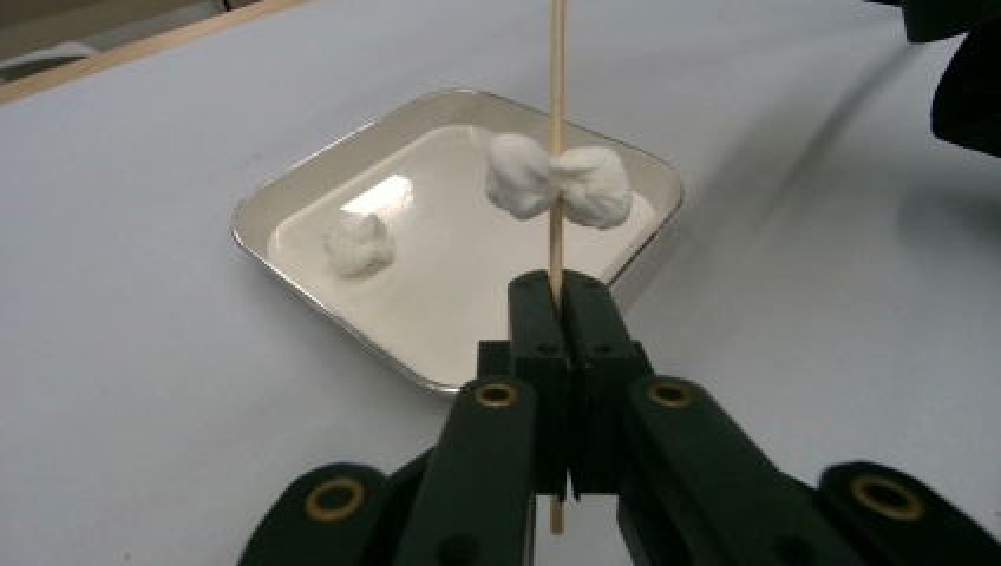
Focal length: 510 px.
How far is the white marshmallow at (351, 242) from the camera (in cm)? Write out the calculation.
Actual size: about 2.5 cm
Endpoints: (326, 251), (386, 230)
Size in the image = sqrt((386 - 326)^2 + (251 - 230)^2) = 64 px
Distance = focal length * actual size / size in the image = 510 * 2.5 / 64 = 19.9 cm
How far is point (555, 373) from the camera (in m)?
0.079
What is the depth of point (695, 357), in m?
0.181
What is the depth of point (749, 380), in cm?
17.4
